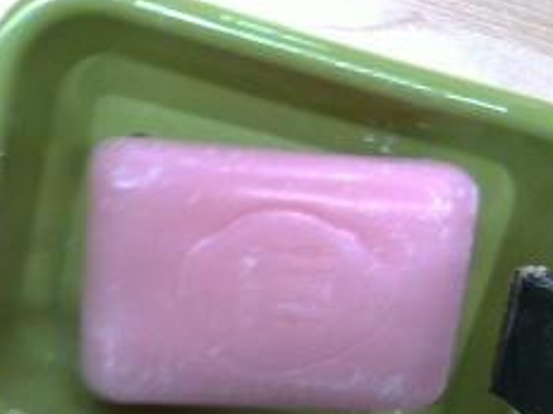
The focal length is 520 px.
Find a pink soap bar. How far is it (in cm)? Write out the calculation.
Pixel: (276, 276)
Opposite edges: (87, 268), (462, 285)
Span in pixels = √((462 - 87)² + (285 - 268)²) = 375 px
Actual span ≈ 7.1 cm
Depth = focal length × actual span / span in pixels = 520 × 7.1 / 375 = 9.8 cm
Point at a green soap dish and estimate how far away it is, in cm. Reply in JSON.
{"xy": [120, 61], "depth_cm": 11.1}
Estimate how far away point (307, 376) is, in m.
0.100
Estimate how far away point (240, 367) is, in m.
0.098
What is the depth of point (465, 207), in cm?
9.6
